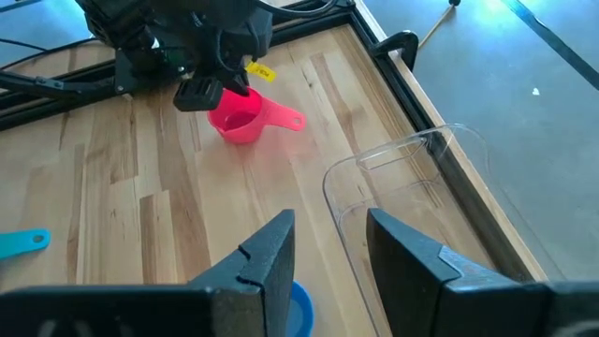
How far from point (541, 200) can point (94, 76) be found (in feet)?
5.13

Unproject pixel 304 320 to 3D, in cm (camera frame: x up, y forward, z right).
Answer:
(-16.5, 32.9, 0.0)

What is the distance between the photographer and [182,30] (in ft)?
1.05

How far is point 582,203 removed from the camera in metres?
1.22

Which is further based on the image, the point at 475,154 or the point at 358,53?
the point at 358,53

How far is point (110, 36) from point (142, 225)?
0.28 m

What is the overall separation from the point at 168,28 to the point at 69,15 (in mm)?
549

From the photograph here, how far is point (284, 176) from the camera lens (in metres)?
0.43

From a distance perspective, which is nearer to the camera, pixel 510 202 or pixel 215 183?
pixel 215 183

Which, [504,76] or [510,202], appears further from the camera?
[504,76]

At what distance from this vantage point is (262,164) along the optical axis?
44.0 cm

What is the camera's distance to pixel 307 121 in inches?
18.38

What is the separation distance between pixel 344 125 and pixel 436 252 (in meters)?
0.39

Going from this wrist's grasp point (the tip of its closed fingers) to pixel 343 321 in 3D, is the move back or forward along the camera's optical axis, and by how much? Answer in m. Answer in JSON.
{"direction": "forward", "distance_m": 0.226}

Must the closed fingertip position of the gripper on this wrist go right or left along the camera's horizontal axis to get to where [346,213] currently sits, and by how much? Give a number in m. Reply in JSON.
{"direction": "right", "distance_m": 0.044}

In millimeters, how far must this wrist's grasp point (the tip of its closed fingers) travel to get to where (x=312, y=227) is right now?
285

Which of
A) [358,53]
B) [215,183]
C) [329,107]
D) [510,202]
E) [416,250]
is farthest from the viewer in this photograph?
[510,202]

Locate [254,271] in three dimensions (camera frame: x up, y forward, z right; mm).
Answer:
(-21, 62, -10)

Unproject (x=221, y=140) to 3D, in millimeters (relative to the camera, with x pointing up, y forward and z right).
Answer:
(44, 468, -129)

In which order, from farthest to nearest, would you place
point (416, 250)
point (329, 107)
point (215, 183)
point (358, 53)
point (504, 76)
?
1. point (504, 76)
2. point (358, 53)
3. point (329, 107)
4. point (215, 183)
5. point (416, 250)

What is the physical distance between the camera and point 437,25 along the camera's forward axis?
1.77 metres

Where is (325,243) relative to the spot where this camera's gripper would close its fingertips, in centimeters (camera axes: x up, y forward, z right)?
(-7.4, 26.8, 1.5)

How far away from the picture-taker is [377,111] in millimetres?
461

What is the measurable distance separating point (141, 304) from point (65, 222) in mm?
518

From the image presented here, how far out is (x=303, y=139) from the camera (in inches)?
17.83

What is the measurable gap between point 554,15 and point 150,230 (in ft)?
7.57

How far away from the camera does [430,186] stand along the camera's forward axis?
39.6 cm
